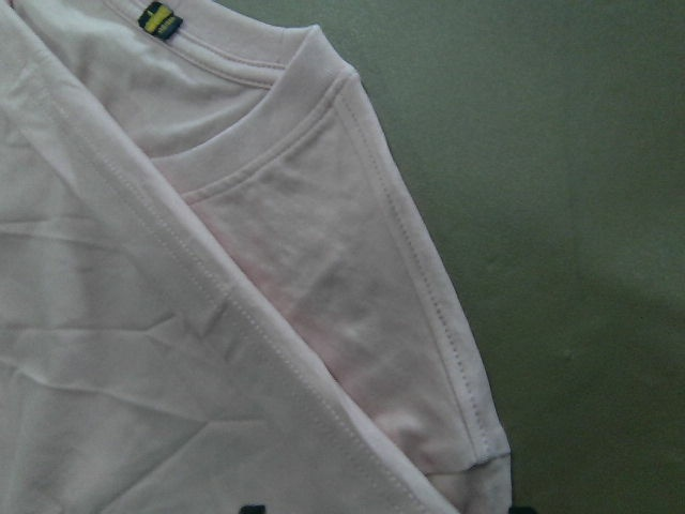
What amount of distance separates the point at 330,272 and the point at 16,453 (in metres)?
0.143

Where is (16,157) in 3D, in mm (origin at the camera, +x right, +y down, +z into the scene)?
(-135, -40, 203)

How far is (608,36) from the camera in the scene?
153 mm

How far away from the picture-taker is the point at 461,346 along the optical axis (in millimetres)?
156

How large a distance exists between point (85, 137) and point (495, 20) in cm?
15.8

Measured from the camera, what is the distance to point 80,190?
194 mm

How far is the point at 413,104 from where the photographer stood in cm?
16.6

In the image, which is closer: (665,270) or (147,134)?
(665,270)

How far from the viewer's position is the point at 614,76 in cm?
15.2

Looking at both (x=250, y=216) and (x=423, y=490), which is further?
(x=250, y=216)

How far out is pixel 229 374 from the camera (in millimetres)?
173

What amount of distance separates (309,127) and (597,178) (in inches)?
3.73

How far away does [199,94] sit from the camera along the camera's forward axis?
0.606 ft

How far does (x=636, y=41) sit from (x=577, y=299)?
81 mm

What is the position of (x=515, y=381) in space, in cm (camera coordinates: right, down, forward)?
(5.3, 3.9, 15.2)

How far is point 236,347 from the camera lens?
0.173 metres

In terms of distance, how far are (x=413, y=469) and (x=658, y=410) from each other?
7.4 cm

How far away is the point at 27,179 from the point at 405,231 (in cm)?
15.6

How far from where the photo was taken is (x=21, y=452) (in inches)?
7.50

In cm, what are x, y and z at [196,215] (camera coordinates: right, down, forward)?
(-5.4, -1.5, 18.1)

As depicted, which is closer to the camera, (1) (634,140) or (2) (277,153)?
(1) (634,140)
